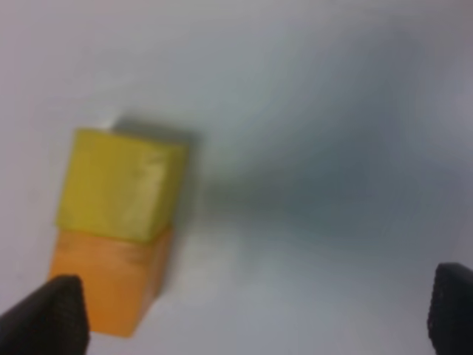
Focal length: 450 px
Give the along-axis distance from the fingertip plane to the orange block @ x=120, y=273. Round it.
2 inches
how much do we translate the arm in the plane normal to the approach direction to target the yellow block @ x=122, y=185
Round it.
left: 2 inches and up: 0 inches
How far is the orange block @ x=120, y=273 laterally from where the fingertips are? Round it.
left: 2 inches
